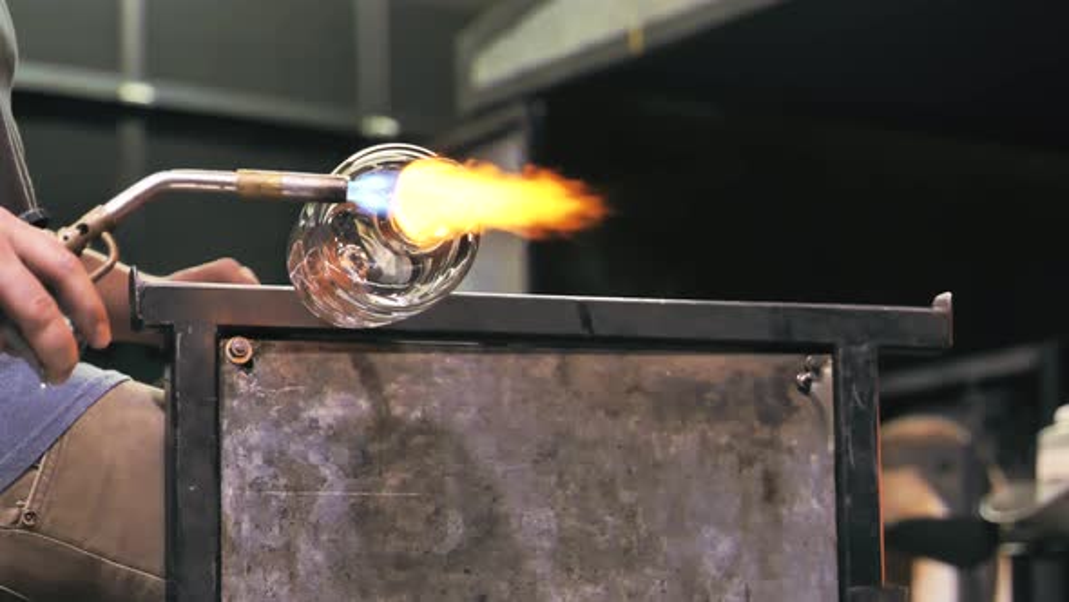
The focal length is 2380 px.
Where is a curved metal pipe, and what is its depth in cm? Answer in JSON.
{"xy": [200, 184], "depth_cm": 170.2}
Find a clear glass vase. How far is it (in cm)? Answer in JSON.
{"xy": [372, 249], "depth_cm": 173.8}
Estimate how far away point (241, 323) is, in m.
1.761
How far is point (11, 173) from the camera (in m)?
2.083
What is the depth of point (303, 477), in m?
1.761
